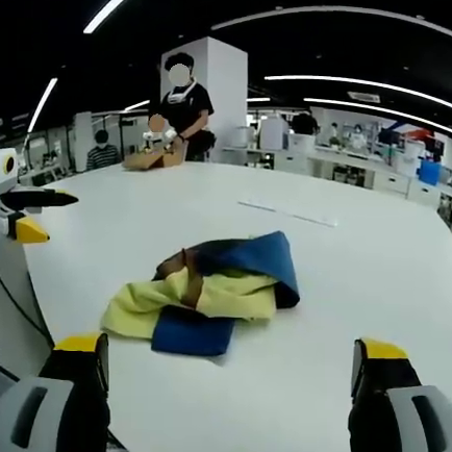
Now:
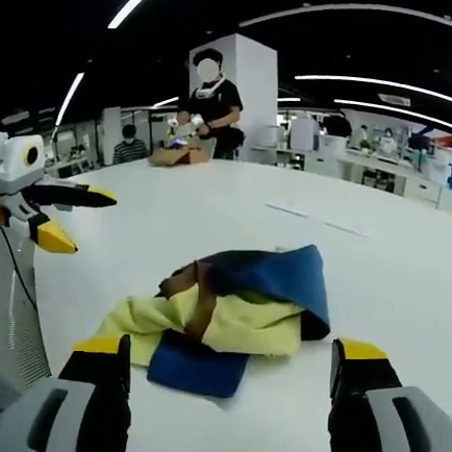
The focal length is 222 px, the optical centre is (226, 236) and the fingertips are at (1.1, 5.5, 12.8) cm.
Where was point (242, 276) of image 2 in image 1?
[222, 258]
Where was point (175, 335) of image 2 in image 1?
[172, 309]
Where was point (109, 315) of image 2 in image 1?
[113, 299]
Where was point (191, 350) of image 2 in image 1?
[186, 320]
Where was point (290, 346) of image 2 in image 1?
[267, 311]
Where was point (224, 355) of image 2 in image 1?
[215, 320]
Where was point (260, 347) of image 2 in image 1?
[244, 311]
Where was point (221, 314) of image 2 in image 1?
[209, 287]
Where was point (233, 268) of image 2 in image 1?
[215, 253]
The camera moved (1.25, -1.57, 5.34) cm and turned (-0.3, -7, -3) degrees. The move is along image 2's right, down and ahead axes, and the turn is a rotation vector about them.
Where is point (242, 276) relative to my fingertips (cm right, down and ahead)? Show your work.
Match in image 1: (222, 258)
Lens distortion: small
Corrected for the turn = (222, 258) rotated by (0.3, 7, 3) degrees = (248, 257)
Shift in y = 257 - 276 = -19 px
Pixels from centre = 257 - 236 = 21 px
Depth = (focal length × move down - pixels from centre × move ahead) / shift = (222 × (-1.57) - 21 × 5.34) / (-19) = (-348.54 - 112.14) / (-19) = -460.68 / (-19) = 24.2 cm
Right of the camera = (x - centre x) × depth / focal length = (242 - 226) × 24.2 / 222 = 1.7 cm
Down from the camera = (y - centre y) × depth / focal length = (276 - 236) × 24.2 / 222 = 4.4 cm
From the fingertips = (right, down, depth) - fingertips = (1.7, 4.4, 24.2) - (1.1, 5.5, 12.8) = (0.6, -1.1, 11.4) cm
Would closing now pinch that exact spot? no
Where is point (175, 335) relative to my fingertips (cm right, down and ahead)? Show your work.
Match in image 1: (172, 309)
Lens distortion: too large to triangulate
Depth ≈ 20.5 cm
Right of the camera ≈ -5.2 cm
Down from the camera ≈ 10.1 cm
From the fingertips = (right, down, depth) - fingertips = (-5.2, 10.1, 20.5) - (1.1, 5.5, 12.8) = (-6.3, 4.6, 7.7) cm
Would closing now pinch that exact spot? no
